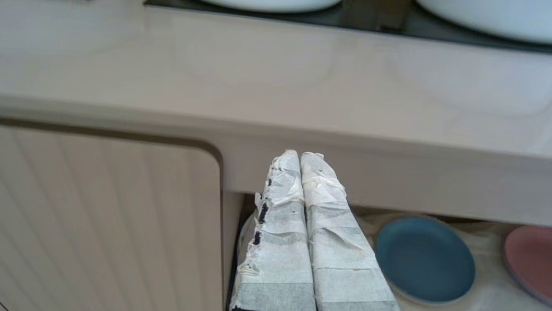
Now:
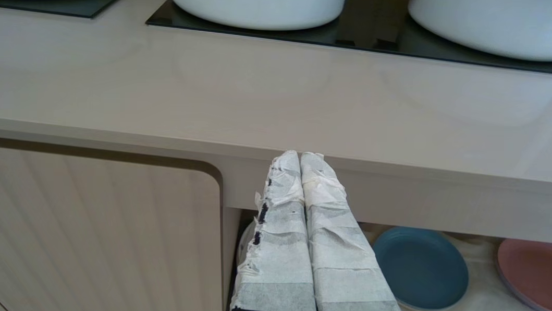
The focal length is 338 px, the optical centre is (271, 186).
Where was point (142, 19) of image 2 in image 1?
[139, 0]
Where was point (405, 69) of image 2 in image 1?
[411, 51]
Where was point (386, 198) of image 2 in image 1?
[394, 179]
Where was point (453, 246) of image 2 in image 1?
[459, 238]
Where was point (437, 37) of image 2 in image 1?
[443, 22]
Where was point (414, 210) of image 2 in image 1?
[423, 192]
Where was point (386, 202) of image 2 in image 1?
[394, 184]
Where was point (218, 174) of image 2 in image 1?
[218, 154]
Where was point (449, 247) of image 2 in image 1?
[455, 239]
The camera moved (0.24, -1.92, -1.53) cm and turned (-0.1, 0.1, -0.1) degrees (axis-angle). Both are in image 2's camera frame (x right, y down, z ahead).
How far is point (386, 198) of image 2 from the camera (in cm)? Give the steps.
Same point in image 1: (394, 179)
Lens distortion: small
With the camera's turn undone = (394, 179) rotated by (0.1, -0.1, 0.1) degrees = (393, 179)
Disparity in y = 179 - 198 = -19 px
Pixels from centre = 179 - 186 = -7 px
Depth = (focal length · move down - pixels from centre · move ahead) / disparity = (338 · (-1.92) - (-7) · (-1.53)) / (-19) = (-648.96 - 10.71) / (-19) = -659.67 / (-19) = 34.7 cm
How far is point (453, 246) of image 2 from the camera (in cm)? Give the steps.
Same point in image 1: (459, 238)
Lens distortion: small
With the camera's turn undone = (459, 238) rotated by (0.1, -0.1, 0.1) degrees = (458, 238)
Disparity in y = 238 - 246 = -8 px, too small to triangulate
Depth by eye ≈ 70.1 cm
